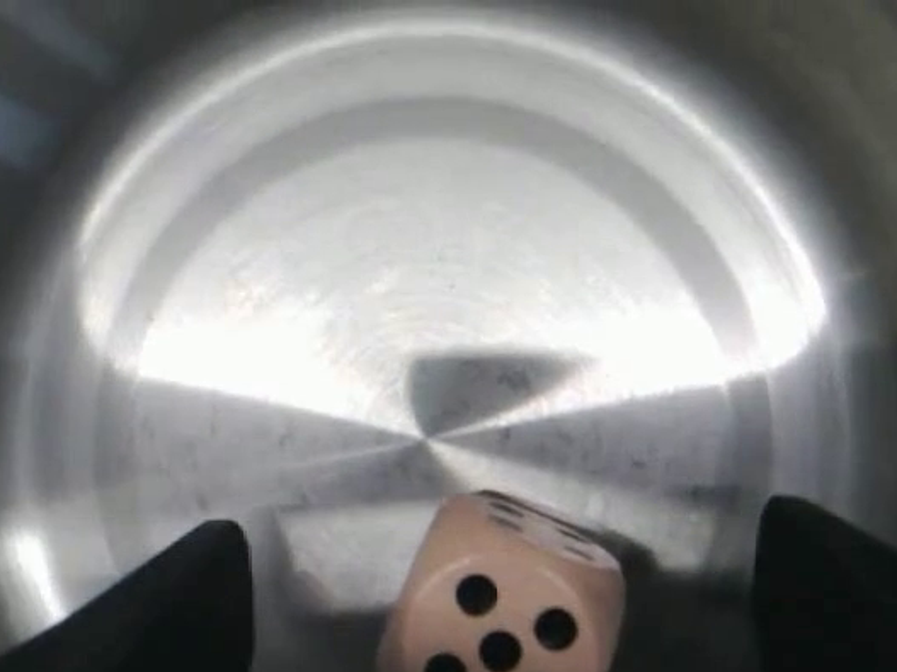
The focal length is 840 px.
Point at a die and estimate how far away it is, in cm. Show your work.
Location: (497, 645)
Edge pixels: (406, 585), (606, 671)
Span in pixels = √((606 - 406)² + (671 - 585)²) = 218 px
Actual span ≈ 2.8 cm
Depth = focal length × actual span / span in pixels = 840 × 2.8 / 218 = 10.8 cm
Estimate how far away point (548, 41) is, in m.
0.137
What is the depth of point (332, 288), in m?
0.143
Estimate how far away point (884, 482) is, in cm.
12.9
